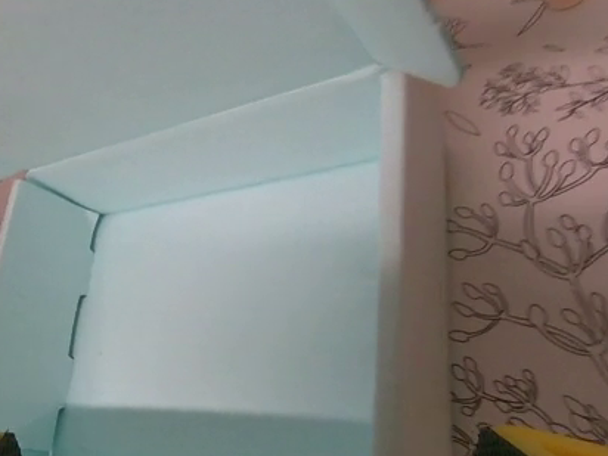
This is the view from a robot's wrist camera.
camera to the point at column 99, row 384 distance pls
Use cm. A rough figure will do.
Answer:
Around 20 centimeters
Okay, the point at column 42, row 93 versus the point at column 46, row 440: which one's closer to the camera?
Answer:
The point at column 42, row 93
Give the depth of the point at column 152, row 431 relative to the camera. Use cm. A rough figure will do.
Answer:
Around 19 centimeters
